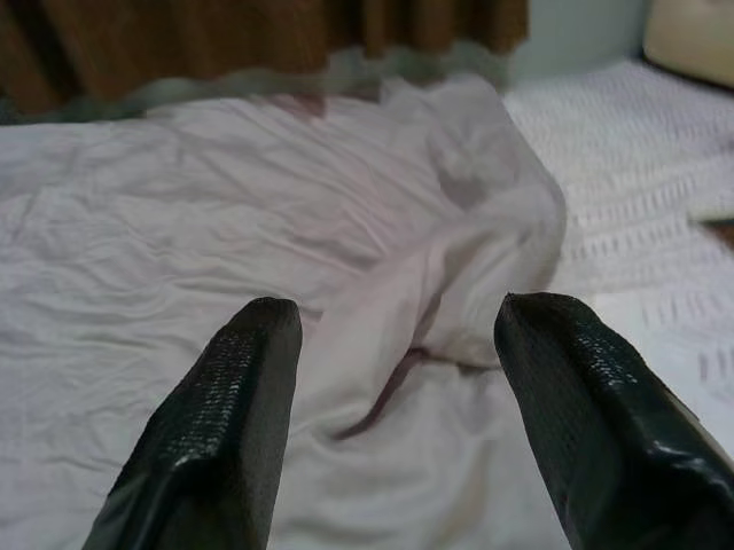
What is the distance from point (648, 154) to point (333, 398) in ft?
2.366

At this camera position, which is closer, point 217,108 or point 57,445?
point 57,445

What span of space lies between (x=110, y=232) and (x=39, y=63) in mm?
471

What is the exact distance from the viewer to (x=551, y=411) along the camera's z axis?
0.077 m

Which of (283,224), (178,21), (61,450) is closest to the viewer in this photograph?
(61,450)

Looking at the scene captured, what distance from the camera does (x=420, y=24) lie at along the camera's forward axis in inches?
35.82

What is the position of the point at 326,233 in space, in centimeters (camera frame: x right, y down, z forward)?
(-5.7, -5.3, 60.3)

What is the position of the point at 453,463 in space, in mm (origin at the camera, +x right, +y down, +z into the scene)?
(52, 118, 289)

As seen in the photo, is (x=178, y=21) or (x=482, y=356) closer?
(x=482, y=356)

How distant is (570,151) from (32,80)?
98.4 centimetres

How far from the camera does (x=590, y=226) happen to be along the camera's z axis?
24.66 inches

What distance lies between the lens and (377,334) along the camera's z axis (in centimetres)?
35.7

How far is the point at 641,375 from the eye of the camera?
0.065 meters

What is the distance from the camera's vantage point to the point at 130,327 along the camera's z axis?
1.637 ft

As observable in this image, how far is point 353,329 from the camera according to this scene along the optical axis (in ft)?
1.216

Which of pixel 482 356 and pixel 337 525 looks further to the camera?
pixel 482 356

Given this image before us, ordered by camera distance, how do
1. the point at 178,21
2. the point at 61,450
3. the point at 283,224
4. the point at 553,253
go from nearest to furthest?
the point at 61,450 < the point at 553,253 < the point at 283,224 < the point at 178,21

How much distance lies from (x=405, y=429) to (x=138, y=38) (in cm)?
94.0

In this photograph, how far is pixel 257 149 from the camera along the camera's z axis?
2.757 feet

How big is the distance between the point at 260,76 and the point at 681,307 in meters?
0.864

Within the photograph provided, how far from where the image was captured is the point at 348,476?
27.7 centimetres

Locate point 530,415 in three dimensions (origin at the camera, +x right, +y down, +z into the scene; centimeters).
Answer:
(3.0, 2.7, 8.7)

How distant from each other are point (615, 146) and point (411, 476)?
742 millimetres
